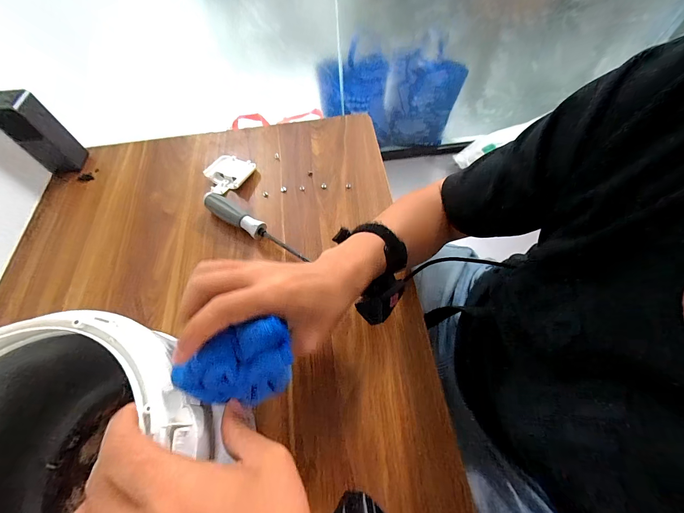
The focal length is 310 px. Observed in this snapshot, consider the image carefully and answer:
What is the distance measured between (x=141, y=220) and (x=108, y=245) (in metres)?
0.061

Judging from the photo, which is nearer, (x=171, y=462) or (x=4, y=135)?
(x=171, y=462)

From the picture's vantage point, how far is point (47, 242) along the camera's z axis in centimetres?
48.7

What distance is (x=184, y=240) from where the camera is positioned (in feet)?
1.562

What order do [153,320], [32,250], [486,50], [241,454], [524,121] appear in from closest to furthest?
[241,454]
[153,320]
[32,250]
[486,50]
[524,121]

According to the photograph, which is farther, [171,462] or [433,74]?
[433,74]

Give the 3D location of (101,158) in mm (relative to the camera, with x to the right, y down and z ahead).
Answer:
(-450, -185, 573)

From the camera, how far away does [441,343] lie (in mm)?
538

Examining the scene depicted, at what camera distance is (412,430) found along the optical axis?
1.094ft

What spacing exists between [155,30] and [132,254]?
4.505ft

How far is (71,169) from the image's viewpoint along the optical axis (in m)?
0.550

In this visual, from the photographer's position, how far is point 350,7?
3.415 ft

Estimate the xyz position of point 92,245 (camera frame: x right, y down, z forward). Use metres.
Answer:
(-0.396, -0.017, 0.485)

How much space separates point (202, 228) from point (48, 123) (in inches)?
12.22

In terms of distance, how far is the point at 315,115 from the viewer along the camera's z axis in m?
0.813

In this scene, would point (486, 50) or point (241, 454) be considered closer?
point (241, 454)

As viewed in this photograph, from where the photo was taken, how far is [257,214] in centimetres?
48.2

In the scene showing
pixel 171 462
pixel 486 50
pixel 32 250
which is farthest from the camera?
pixel 486 50

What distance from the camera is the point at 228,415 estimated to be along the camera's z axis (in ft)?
0.655

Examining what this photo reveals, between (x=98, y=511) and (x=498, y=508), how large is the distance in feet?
1.520

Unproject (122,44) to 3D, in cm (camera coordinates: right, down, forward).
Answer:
(-93.3, -90.2, 130.0)

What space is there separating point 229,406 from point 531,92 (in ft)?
5.413

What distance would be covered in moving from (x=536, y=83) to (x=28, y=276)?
5.651 feet
